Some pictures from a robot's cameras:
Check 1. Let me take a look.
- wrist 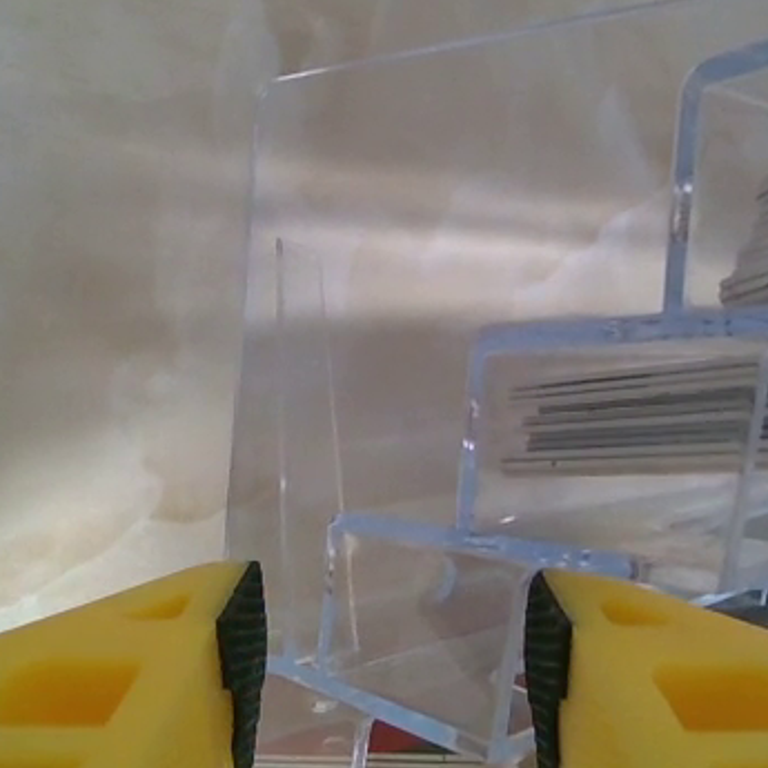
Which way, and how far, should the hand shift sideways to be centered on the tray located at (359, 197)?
left by 6 mm
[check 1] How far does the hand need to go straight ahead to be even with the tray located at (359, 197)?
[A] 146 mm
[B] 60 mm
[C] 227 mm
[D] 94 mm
B
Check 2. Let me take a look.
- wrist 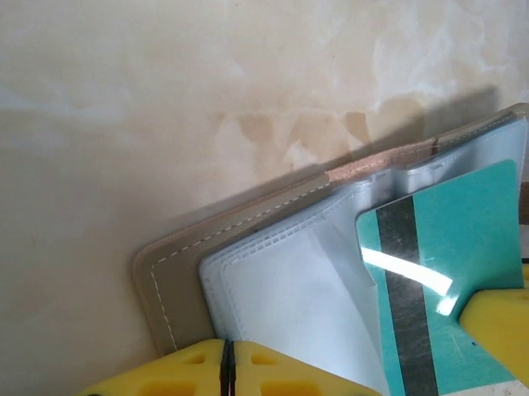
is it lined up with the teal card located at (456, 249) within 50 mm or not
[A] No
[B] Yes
A
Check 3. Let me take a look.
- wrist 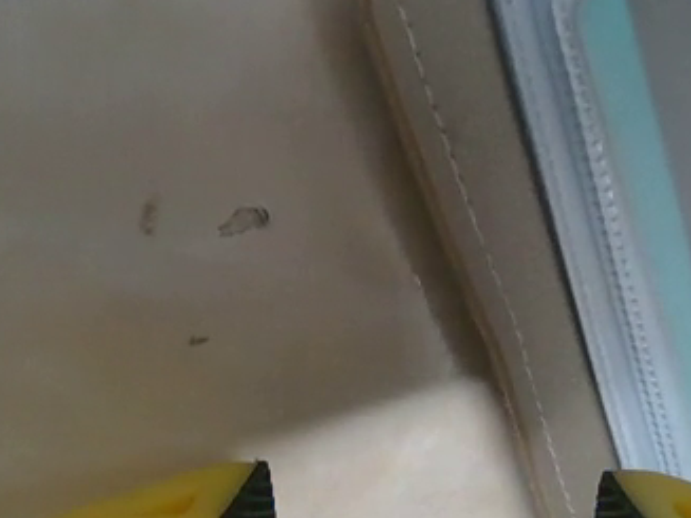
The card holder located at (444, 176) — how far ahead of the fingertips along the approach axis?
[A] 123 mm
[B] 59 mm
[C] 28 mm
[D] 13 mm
D
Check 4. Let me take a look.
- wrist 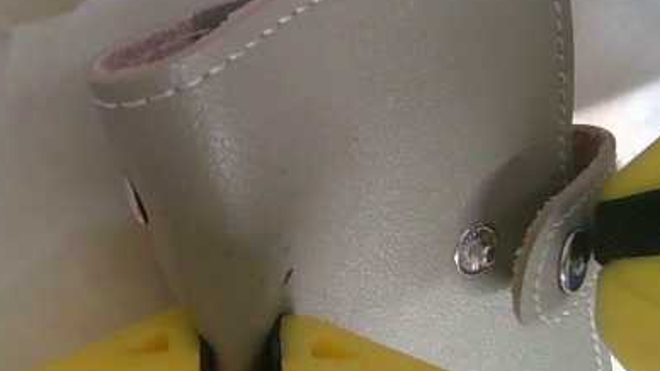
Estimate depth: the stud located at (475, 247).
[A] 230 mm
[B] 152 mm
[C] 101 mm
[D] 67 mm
C
